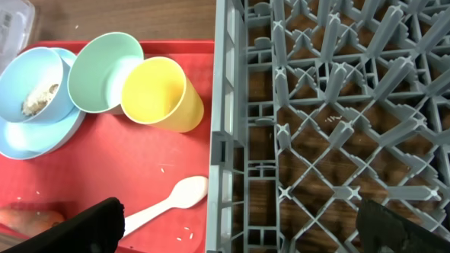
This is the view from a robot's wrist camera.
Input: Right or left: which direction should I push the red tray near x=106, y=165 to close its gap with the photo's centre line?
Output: Right.
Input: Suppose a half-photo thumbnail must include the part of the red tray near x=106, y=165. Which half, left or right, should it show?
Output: Left.
